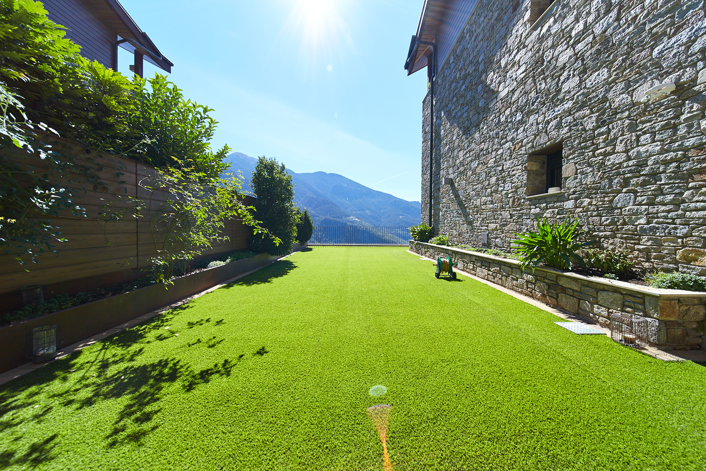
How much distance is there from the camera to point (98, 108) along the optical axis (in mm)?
3418

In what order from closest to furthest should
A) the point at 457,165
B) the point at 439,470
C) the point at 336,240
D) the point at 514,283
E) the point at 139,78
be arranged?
the point at 439,470
the point at 139,78
the point at 514,283
the point at 457,165
the point at 336,240

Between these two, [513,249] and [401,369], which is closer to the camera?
[401,369]

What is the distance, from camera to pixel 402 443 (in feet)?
4.92

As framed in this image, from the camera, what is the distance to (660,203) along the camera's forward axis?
10.6ft

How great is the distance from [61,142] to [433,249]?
984 centimetres

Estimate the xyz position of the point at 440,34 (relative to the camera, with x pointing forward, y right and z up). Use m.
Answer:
(11.52, 4.26, 9.81)

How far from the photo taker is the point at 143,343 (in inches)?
109

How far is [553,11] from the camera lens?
16.4ft

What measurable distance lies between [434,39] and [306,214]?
452 inches

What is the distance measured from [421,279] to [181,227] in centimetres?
532

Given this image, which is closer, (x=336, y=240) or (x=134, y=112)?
(x=134, y=112)

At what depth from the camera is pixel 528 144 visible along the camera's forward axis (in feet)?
18.6

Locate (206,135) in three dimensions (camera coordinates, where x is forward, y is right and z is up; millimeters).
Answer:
(4734, -2931, 2011)

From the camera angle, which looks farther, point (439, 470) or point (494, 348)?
point (494, 348)

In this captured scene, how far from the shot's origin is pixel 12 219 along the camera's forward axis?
7.05 feet

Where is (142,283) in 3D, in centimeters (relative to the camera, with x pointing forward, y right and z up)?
(387, -344, -79)

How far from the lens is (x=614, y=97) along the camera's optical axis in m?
3.79

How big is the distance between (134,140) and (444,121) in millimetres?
10698

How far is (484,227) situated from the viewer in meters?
7.36

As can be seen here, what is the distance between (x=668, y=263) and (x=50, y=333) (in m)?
7.30

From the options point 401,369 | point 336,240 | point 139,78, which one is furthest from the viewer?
point 336,240

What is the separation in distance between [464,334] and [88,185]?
529 cm
